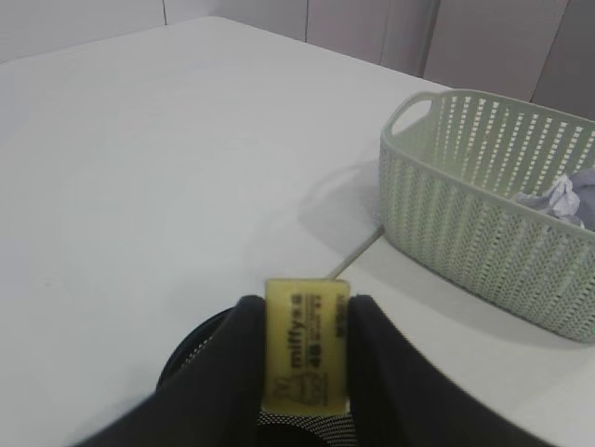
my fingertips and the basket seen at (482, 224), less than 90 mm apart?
No
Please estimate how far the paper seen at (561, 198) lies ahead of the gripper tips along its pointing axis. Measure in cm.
Still 19.2 cm.
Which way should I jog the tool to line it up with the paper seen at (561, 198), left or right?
I'm going with right.
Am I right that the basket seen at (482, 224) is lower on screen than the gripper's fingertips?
No.
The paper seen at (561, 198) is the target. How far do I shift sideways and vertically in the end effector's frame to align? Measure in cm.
It's 17.4 cm to the right and 3.2 cm down in the gripper's frame.
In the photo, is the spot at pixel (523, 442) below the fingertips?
Yes.
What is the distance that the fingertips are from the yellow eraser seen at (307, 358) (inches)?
Distance is 0.5 in.
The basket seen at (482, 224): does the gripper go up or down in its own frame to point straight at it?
Move down.
